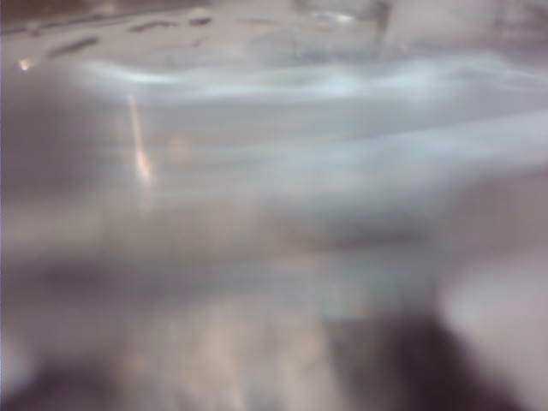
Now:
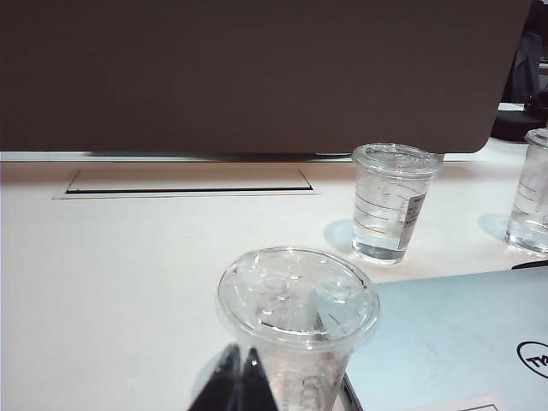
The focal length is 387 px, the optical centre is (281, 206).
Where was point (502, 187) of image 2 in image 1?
out of view
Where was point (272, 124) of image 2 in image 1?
out of view
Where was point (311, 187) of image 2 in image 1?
out of view
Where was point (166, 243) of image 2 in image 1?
out of view
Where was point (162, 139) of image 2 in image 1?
out of view
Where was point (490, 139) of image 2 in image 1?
out of view
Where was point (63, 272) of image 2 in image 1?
out of view
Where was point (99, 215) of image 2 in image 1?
out of view
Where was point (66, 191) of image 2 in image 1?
out of view
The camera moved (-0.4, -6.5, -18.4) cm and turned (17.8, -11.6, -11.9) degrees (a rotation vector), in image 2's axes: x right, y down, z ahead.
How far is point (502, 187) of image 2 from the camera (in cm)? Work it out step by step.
Same point in image 1: out of view, so can't triangulate
Depth by eye ≈ 72.3 cm
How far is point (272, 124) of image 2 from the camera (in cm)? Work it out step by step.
Same point in image 1: out of view, so can't triangulate
Depth by eye ≈ 71.8 cm
